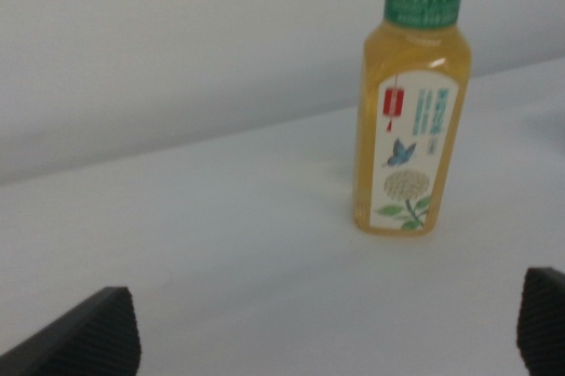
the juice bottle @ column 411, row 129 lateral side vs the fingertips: right
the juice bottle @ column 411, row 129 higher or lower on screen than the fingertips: higher
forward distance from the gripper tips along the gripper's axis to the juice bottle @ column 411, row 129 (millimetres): 182
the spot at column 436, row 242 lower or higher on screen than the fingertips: higher
